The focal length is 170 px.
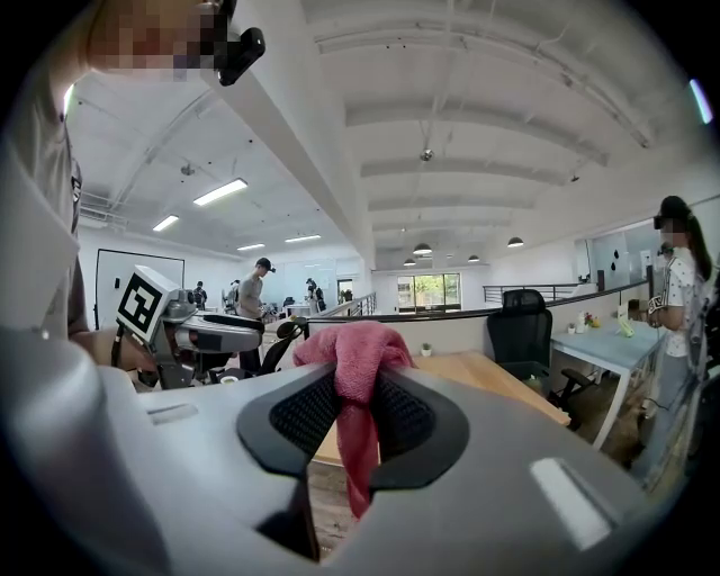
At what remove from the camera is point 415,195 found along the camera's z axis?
4013 mm

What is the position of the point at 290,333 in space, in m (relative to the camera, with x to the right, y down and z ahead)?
(-0.482, 0.372, 1.140)

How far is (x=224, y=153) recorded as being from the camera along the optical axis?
2.028 meters

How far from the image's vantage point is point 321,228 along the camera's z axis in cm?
566.0

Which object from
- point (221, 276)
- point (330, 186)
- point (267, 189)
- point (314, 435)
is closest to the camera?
point (314, 435)

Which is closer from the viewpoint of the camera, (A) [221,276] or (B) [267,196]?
(B) [267,196]

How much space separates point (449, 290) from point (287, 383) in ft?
23.027

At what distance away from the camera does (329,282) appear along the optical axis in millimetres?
5681

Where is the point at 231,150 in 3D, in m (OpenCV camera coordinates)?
(-2.135, -2.217, 2.009)

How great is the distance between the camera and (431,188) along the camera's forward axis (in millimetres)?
3772

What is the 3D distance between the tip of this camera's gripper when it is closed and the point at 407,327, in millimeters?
1084

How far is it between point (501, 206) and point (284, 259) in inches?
286.99

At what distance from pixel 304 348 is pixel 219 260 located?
7.094m

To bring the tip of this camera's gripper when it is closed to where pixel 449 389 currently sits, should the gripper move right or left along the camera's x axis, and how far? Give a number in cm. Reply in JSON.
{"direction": "right", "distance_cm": 4.8}

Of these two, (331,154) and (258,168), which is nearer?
(331,154)

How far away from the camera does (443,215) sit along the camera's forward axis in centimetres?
486.7

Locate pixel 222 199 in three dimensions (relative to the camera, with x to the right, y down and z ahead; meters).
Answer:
(-3.382, -2.045, 3.303)

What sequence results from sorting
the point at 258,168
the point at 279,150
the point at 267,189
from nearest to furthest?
the point at 279,150
the point at 258,168
the point at 267,189

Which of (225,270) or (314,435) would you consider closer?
(314,435)

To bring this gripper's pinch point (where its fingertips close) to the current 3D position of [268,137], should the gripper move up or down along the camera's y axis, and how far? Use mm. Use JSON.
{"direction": "up", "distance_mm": 928}

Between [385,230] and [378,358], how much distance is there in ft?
20.082

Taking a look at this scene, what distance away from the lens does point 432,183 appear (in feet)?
11.707

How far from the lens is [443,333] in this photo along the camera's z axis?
1.052 m

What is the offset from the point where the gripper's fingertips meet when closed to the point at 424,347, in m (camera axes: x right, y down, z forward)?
(0.454, 0.386, 0.946)

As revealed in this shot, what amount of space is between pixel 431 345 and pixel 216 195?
135.84 inches

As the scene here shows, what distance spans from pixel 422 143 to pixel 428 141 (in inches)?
36.60

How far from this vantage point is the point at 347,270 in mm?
5907
